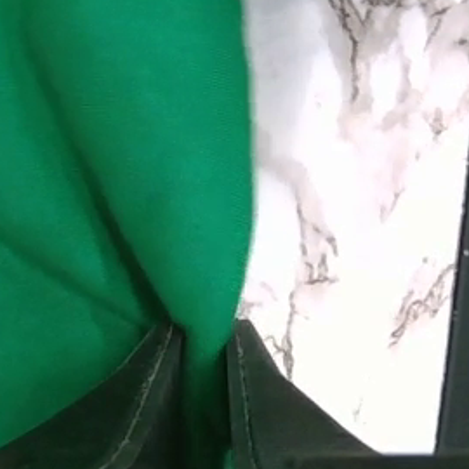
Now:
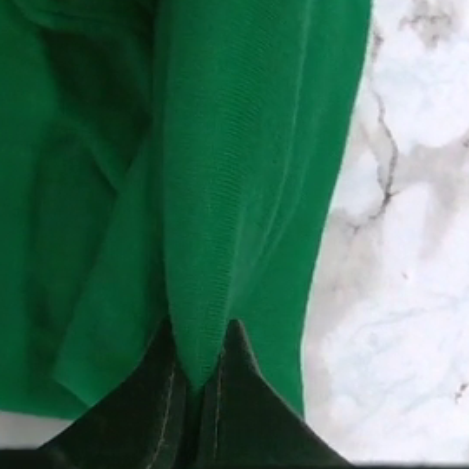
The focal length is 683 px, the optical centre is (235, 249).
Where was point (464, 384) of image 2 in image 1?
hidden
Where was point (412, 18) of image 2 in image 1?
hidden
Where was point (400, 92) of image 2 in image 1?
hidden
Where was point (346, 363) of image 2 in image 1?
hidden
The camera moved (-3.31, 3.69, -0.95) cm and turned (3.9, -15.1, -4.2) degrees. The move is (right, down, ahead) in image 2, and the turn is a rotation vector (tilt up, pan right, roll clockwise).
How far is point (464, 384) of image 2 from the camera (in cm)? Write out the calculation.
Same point in image 1: hidden, so can't triangulate
Depth by eye: about 21.2 cm
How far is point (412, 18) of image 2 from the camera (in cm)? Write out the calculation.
Same point in image 1: hidden, so can't triangulate
Depth by eye: about 19.2 cm
